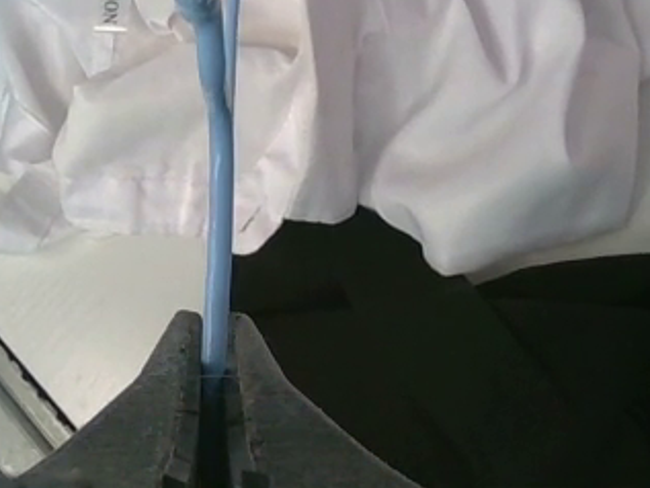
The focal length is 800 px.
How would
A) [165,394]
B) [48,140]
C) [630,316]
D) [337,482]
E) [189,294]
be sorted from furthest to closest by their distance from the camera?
[189,294] → [48,140] → [630,316] → [165,394] → [337,482]

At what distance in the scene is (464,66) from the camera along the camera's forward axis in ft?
1.06

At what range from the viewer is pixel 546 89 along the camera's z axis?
1.021 feet

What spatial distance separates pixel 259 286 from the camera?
361mm

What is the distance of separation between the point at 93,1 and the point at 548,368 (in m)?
0.23

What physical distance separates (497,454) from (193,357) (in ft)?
0.66

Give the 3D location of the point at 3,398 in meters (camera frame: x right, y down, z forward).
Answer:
(-0.166, 0.080, 0.397)

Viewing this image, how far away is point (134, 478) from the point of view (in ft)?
0.25

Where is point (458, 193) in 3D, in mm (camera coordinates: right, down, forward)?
(50, -19, 316)

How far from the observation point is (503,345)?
29.6 cm

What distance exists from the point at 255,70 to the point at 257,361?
0.21 meters

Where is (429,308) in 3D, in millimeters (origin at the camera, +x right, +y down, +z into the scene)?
(39, 25, 312)

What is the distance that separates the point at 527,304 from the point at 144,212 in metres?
0.15

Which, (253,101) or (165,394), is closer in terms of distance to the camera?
(165,394)

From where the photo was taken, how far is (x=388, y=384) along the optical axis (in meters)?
0.32

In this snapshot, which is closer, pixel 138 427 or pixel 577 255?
pixel 138 427

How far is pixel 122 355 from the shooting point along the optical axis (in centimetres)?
38.3

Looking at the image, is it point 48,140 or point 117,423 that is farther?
point 48,140

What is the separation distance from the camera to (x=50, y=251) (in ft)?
1.34

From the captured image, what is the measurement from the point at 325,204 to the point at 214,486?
23.2cm

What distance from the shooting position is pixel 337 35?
307 millimetres

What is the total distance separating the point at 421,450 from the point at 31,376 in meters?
0.21

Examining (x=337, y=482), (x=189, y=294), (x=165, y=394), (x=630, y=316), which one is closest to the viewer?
(x=337, y=482)
